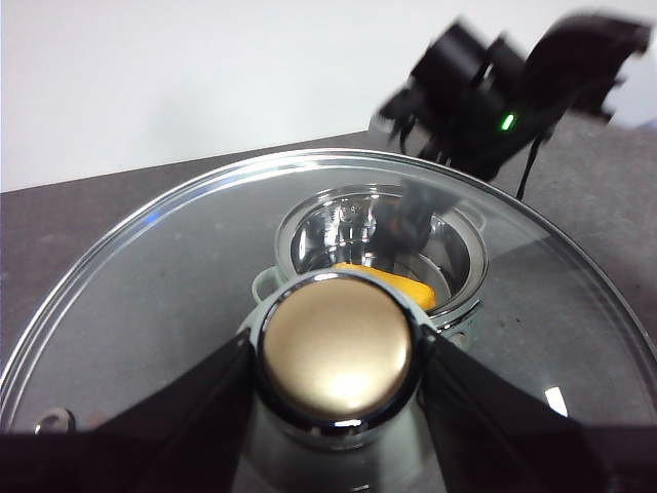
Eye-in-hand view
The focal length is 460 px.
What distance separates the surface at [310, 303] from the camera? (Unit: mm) approx. 117 mm
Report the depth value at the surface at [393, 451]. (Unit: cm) approx. 12.9 cm
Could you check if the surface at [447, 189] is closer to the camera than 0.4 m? yes
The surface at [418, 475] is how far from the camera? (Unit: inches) approx. 5.5 in
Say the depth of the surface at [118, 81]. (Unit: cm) approx. 72.7 cm
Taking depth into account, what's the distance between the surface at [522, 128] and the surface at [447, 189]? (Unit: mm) approx. 195 mm
